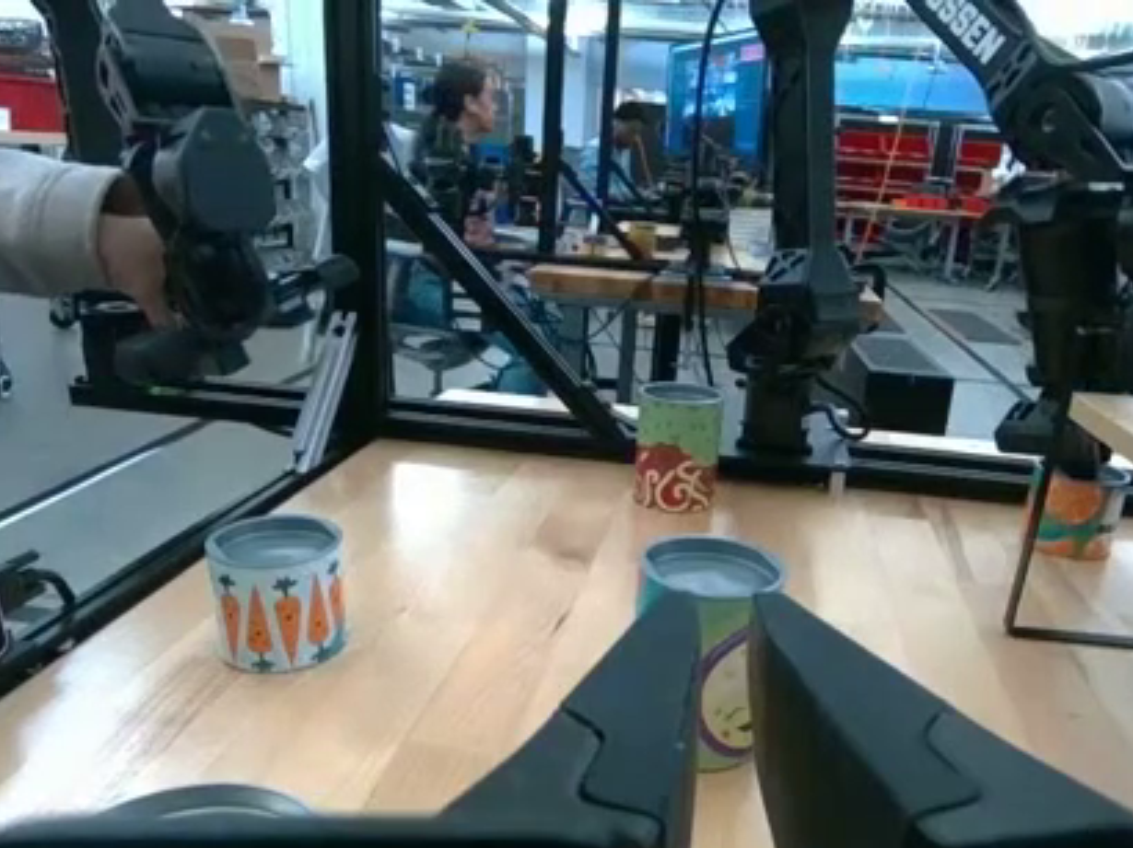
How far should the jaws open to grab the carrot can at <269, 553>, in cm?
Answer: Approximately 5.8 cm.
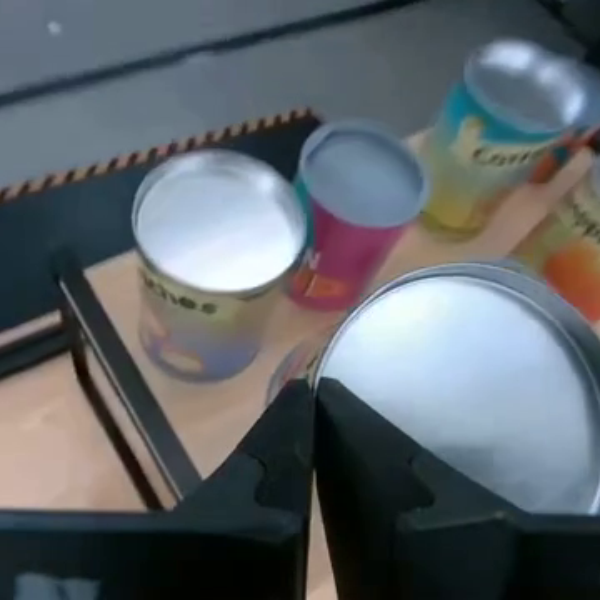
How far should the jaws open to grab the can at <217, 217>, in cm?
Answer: Approximately 5.9 cm.
